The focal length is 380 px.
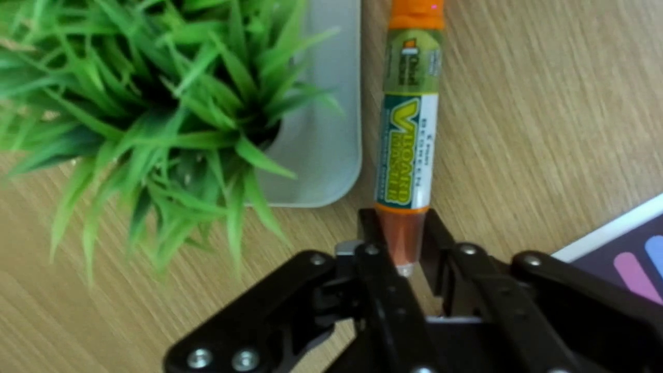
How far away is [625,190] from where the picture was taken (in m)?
0.159

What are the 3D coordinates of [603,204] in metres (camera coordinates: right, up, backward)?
(0.116, -0.007, -0.162)

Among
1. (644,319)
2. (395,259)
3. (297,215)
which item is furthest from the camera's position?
(297,215)

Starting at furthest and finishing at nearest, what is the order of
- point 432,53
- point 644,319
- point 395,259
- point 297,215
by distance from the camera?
point 297,215 > point 395,259 > point 432,53 > point 644,319

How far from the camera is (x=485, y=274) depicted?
108 millimetres

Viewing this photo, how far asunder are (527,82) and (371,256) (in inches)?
3.77

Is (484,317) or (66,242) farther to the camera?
(66,242)

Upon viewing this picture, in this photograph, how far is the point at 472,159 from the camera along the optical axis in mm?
162

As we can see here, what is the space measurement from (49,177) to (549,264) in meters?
0.220

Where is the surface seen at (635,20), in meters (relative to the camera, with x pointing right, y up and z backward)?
(0.113, 0.062, -0.142)

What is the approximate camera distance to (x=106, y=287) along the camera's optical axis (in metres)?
0.204

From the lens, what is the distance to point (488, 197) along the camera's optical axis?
0.166 m

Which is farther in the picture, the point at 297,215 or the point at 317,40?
the point at 297,215

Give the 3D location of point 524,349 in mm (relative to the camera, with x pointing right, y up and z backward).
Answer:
(38, -32, -76)

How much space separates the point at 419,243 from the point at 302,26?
100mm

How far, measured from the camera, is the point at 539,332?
0.081 metres

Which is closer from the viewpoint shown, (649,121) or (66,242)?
(649,121)

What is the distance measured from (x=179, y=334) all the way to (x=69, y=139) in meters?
0.137

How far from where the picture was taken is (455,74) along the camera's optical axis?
0.154 metres

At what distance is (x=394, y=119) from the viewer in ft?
0.467

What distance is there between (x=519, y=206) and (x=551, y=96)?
0.047 meters

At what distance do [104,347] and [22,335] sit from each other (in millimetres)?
51

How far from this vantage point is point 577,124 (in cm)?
15.4
